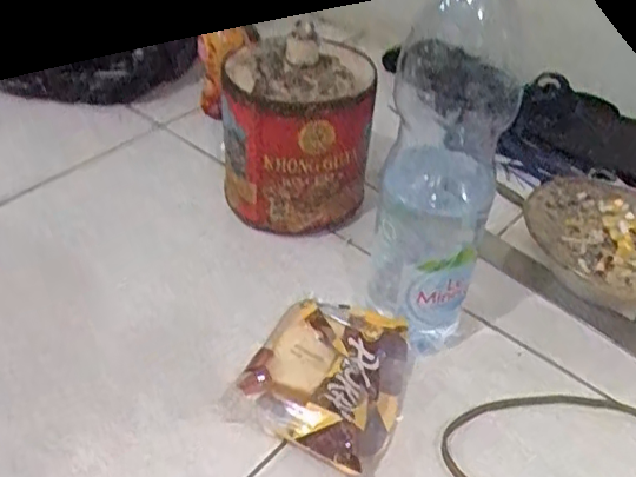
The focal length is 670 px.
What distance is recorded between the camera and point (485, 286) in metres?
0.662

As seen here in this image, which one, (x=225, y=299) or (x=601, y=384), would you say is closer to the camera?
(x=601, y=384)

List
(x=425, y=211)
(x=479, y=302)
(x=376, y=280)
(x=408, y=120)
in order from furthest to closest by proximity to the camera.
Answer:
(x=479, y=302)
(x=376, y=280)
(x=425, y=211)
(x=408, y=120)

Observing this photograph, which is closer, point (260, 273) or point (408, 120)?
point (408, 120)

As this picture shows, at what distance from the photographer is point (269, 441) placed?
1.676 feet

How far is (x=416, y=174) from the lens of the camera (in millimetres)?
522

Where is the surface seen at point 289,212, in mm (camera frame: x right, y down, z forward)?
(-29, -26, 677)

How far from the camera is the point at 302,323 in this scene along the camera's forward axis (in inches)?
22.35

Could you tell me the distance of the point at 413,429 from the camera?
20.73 inches

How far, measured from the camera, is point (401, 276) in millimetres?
548

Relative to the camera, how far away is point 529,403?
0.558m

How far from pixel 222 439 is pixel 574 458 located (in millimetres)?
270

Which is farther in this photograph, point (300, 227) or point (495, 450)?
point (300, 227)

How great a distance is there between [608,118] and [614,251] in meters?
0.279

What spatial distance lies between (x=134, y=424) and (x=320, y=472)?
15.0cm

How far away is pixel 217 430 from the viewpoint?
0.511m

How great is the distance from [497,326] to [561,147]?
0.322 m

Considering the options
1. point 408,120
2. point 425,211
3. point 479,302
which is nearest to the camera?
point 408,120

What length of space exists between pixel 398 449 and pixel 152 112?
20.20 inches

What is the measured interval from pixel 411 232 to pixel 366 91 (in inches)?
6.32

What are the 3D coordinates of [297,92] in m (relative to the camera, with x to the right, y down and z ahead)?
(-0.020, -0.138, 0.638)

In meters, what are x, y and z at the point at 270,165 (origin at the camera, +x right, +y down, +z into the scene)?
(-0.045, -0.069, 0.639)

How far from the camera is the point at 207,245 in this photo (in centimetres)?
69.2
